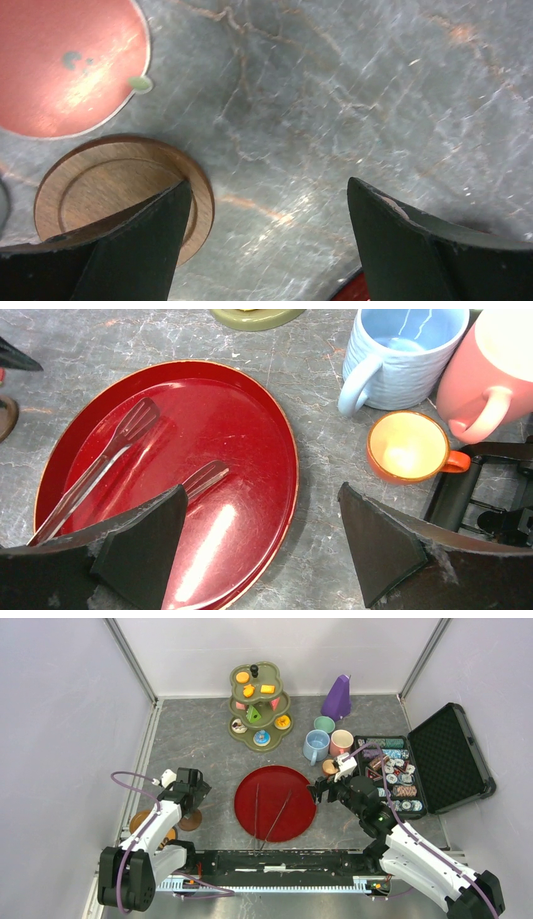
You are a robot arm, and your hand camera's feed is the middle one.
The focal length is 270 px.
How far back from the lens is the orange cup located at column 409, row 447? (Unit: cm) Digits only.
23.1
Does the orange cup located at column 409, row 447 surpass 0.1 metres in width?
no
